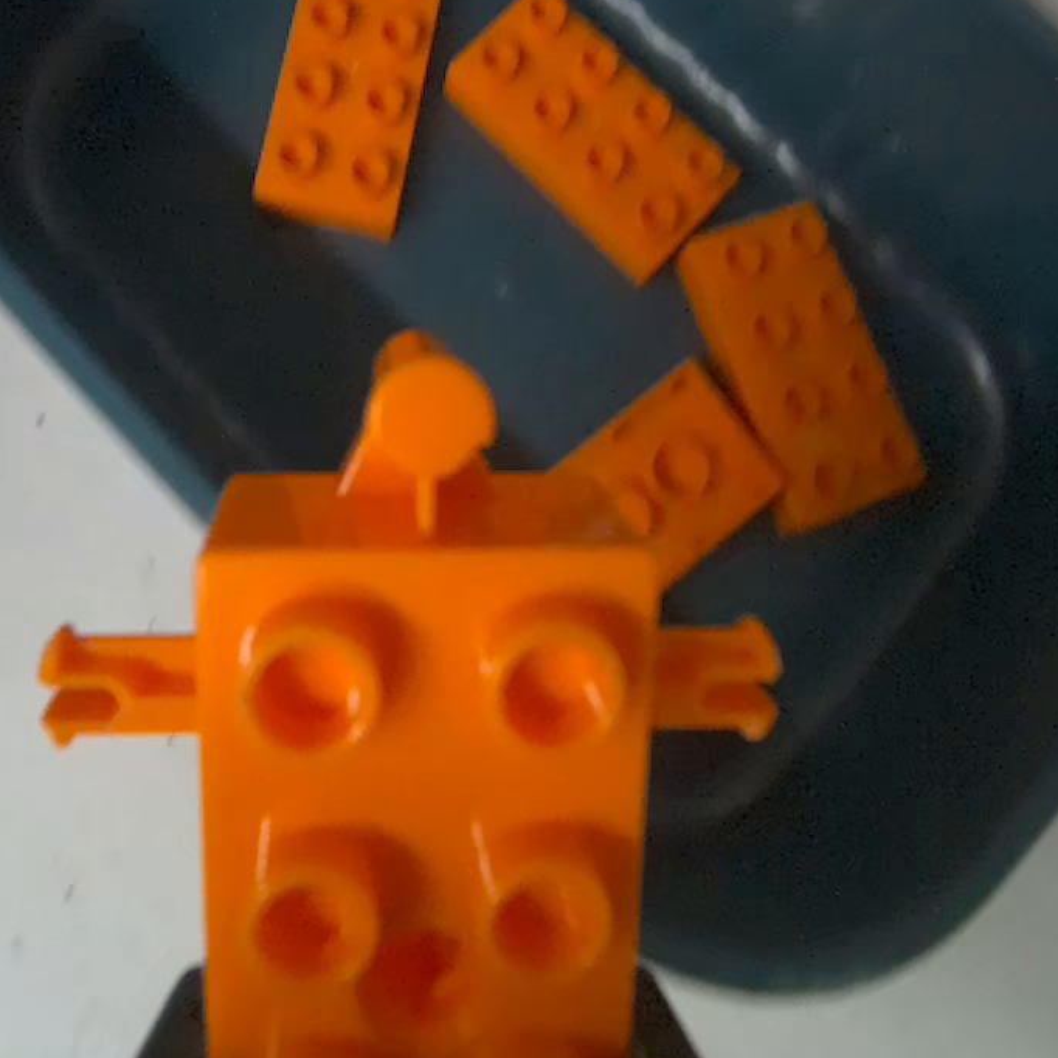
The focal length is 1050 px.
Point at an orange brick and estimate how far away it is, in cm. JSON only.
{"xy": [549, 92], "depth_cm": 23.3}
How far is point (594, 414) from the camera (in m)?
0.23
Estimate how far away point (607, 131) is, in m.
0.24
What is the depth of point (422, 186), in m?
0.24
